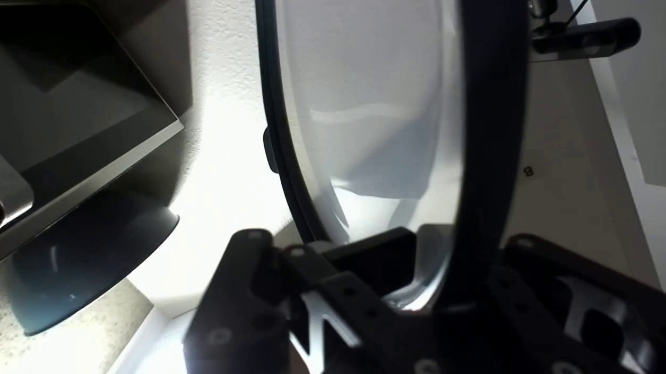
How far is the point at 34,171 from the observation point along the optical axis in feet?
1.21

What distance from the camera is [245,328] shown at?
8.8 cm

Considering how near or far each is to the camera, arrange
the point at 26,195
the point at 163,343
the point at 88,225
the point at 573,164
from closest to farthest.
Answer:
1. the point at 26,195
2. the point at 88,225
3. the point at 573,164
4. the point at 163,343

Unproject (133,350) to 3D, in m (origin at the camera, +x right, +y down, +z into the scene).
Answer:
(-0.431, 0.356, 0.845)

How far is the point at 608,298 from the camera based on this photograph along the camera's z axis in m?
0.10

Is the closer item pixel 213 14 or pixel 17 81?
pixel 17 81

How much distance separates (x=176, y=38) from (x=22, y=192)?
34.5 cm

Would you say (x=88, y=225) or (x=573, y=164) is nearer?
(x=88, y=225)

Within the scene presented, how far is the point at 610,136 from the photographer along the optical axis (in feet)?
2.14

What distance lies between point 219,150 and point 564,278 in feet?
2.09

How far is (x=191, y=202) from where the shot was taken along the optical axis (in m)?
0.74

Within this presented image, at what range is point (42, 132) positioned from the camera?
15.66 inches

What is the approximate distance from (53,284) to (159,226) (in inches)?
5.59

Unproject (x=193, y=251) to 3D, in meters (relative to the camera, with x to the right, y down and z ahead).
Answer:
(-0.291, 0.136, 0.815)

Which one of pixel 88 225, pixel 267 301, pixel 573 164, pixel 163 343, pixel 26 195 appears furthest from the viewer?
pixel 163 343

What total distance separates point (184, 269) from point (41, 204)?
1.691ft

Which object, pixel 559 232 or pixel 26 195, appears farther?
pixel 559 232

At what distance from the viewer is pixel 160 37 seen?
0.58 meters

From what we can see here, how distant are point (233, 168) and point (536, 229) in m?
0.58

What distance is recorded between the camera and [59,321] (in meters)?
0.49

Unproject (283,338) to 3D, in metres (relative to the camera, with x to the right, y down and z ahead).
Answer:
(-0.011, 0.034, 0.088)

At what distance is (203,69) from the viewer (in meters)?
0.61

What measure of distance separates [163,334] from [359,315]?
964 millimetres
